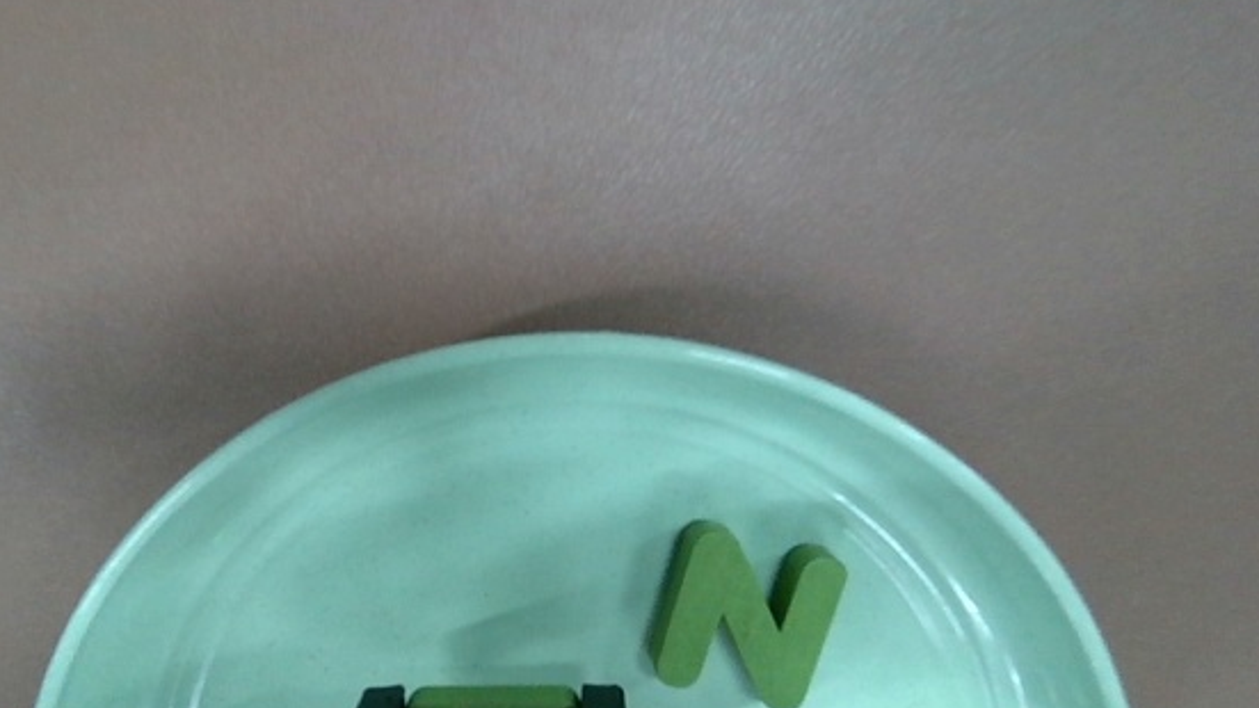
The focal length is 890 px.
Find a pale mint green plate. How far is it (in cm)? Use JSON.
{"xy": [464, 512], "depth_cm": 16.4}
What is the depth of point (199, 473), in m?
0.140
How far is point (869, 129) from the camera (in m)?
0.153
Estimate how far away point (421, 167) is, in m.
0.155
